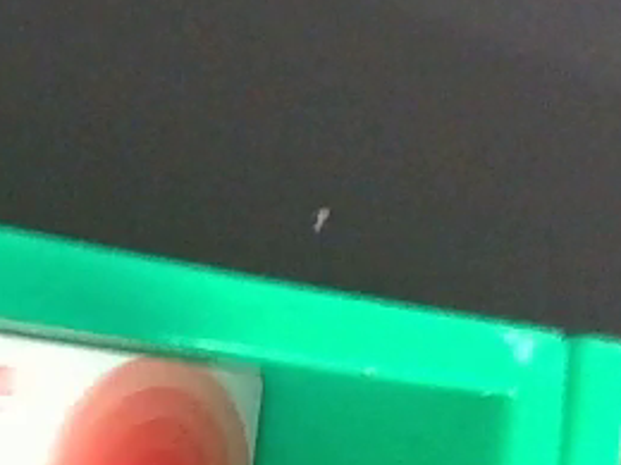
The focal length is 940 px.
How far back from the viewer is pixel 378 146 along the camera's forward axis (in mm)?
224

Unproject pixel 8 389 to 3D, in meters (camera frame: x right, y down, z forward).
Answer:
(-0.054, 0.028, 0.160)

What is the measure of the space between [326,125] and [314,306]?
0.10m

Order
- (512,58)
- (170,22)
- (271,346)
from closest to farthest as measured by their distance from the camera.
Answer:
1. (271,346)
2. (170,22)
3. (512,58)

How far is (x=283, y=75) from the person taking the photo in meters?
0.21

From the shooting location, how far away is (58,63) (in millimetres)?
186

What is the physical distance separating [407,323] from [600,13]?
0.17 meters

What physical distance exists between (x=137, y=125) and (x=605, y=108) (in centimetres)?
13.4

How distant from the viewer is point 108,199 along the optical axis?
18.9cm

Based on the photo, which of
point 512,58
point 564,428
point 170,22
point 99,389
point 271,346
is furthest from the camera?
point 512,58

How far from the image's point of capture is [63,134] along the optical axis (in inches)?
7.29

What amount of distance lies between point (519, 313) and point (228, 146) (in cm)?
8.8

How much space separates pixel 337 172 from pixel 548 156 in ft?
0.21

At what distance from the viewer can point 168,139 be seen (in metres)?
0.20

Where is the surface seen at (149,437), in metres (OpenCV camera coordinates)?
(-0.031, 0.040, 0.176)

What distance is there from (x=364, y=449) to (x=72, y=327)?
0.07m

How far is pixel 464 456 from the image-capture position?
14.0cm

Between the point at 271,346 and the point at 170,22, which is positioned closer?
the point at 271,346

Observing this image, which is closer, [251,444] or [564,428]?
[564,428]

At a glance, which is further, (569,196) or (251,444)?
(569,196)

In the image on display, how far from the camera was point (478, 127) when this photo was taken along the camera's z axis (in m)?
0.24

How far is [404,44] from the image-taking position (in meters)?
0.23

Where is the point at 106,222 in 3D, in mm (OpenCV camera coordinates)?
(-41, -2, 188)
